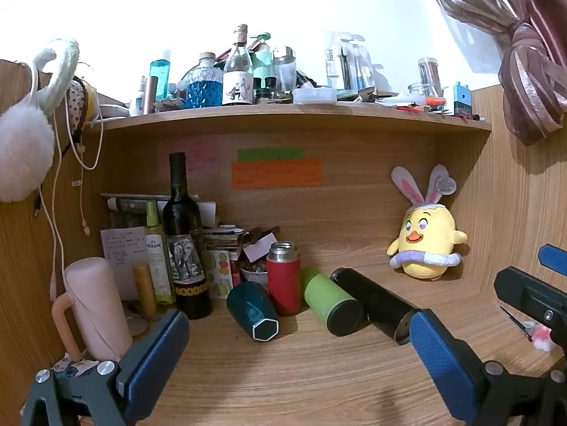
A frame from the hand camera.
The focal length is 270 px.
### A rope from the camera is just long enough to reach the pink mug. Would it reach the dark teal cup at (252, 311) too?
no

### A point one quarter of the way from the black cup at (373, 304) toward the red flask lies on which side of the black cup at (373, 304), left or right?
left

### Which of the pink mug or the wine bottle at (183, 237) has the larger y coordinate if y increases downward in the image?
the pink mug

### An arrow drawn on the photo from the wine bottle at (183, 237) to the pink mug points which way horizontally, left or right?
left

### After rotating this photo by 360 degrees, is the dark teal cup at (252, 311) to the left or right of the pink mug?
right

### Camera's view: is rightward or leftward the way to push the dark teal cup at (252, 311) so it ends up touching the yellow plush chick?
rightward

